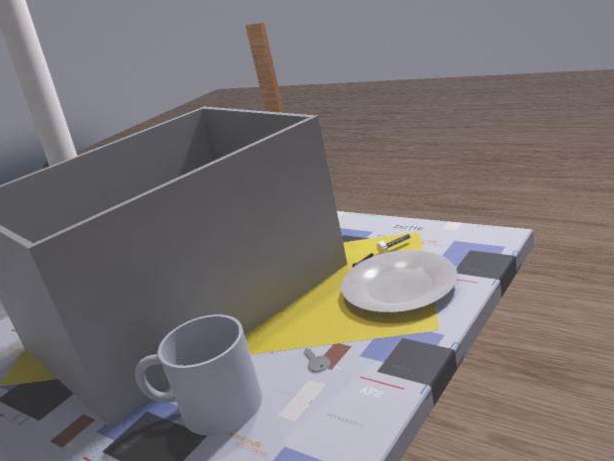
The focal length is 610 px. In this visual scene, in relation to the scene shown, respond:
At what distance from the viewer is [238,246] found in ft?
2.384

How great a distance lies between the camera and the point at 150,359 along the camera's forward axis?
620 millimetres

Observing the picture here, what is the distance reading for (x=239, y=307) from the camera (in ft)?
2.445

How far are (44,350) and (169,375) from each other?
0.234m

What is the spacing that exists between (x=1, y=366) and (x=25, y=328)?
0.092 m

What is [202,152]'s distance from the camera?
38.00 inches

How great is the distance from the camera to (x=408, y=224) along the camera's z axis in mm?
941

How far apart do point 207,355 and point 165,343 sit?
0.059m

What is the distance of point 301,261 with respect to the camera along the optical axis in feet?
2.636

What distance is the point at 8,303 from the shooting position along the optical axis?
77.3 cm

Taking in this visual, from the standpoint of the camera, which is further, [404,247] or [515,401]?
[515,401]

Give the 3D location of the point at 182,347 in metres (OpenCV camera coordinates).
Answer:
(-0.132, 0.125, 0.648)

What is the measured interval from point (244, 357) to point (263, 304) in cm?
17.0

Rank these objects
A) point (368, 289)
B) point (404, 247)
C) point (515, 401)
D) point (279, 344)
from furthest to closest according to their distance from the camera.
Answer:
point (515, 401), point (404, 247), point (368, 289), point (279, 344)

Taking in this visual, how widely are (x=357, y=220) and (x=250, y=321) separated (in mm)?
306

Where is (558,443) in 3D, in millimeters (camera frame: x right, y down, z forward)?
(666, 565, 1591)

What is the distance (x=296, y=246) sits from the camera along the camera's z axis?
2.599 ft

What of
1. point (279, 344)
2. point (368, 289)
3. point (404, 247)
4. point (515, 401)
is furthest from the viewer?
point (515, 401)

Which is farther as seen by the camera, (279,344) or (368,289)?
(368,289)

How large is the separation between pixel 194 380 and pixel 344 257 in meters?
0.339

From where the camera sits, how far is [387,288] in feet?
2.556

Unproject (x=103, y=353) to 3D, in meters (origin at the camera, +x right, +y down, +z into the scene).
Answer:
(-0.211, 0.127, 0.633)
